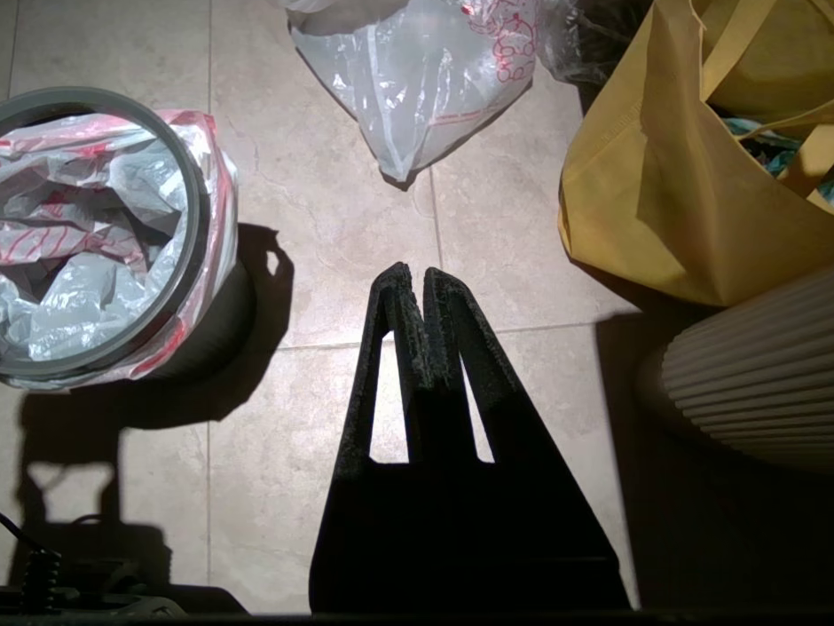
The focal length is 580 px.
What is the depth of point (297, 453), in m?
0.67
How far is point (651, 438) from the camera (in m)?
0.65
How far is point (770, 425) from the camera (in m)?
0.47
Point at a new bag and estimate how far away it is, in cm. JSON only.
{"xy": [64, 245], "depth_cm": 51.8}
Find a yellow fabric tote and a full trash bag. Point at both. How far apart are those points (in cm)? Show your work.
Yellow fabric tote: pixel (657, 182), depth ≈ 55.6 cm
Full trash bag: pixel (418, 67), depth ≈ 68.0 cm
Difference across the image ≈ 27.7 cm
Depth difference = 68.0 − 55.6 = 12.4 cm
Distance = √(difference across the image² + depth difference²) = √(27.7² + 12.4²) = 30.3 cm
